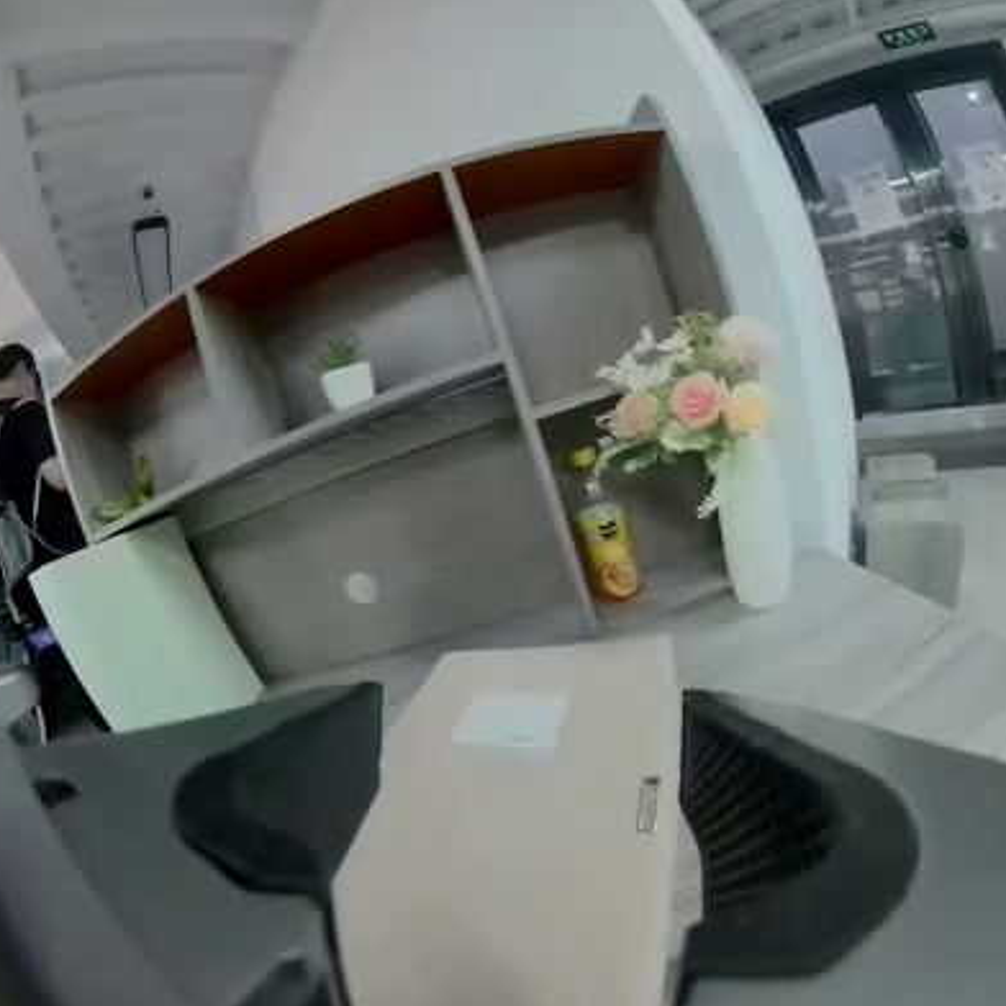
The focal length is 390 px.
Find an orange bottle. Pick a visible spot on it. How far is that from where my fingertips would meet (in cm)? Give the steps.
Where the fingertips would meet: pixel (508, 689), depth: about 10.7 cm
Orange bottle: pixel (604, 542), depth: about 47.4 cm
Forward = object depth - fingertip depth = 47.4 - 10.7 = 36.7 cm
Right of the fingertips: about 9.6 cm
Down from the fingertips: about -0.9 cm
Total distance = sqrt(forward^2 + right^2 + down^2) = sqrt(36.7^2 + 9.6^2 + (-0.9)^2) = 37.9 cm
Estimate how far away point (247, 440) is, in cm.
37.2
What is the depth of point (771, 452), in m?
0.341
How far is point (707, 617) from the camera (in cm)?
41.1
